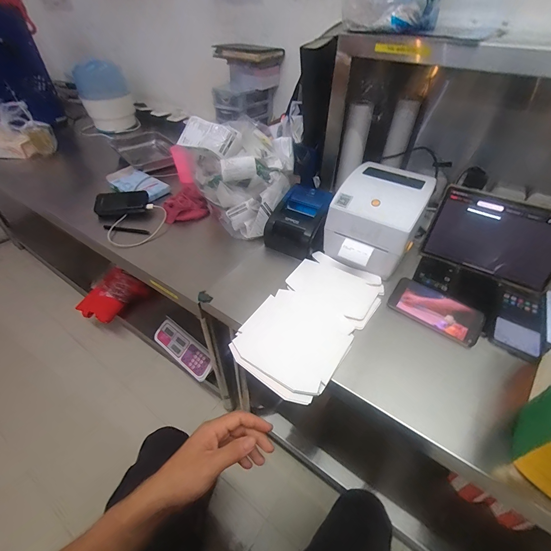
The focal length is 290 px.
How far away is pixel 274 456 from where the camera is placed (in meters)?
1.094

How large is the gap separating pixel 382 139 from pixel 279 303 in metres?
0.625

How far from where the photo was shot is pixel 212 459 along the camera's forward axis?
343mm

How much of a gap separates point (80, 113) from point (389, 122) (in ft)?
4.464

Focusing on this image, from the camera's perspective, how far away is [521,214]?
58.9cm

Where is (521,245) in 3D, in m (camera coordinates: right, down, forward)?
(0.514, -0.062, 0.601)

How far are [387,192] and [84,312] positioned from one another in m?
1.378

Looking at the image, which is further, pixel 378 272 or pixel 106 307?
pixel 106 307

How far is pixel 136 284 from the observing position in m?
1.395

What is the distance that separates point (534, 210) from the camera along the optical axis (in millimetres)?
579

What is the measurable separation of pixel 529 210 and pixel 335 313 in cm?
44.6

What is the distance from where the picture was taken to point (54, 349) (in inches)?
65.93

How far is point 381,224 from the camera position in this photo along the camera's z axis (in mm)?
551

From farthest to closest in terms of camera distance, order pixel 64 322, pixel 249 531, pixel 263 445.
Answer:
pixel 64 322 > pixel 249 531 > pixel 263 445

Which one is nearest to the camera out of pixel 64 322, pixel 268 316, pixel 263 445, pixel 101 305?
pixel 263 445

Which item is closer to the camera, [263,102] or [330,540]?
[330,540]

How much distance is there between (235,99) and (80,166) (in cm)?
63.0

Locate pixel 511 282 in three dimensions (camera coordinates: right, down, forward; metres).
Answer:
(0.505, 0.015, 0.614)

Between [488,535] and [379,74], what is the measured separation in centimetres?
128.8

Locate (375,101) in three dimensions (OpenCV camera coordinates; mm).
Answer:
(258, -449, 742)

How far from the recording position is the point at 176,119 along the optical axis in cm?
141.7

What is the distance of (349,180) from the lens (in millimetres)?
620

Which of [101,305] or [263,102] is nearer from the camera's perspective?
[263,102]
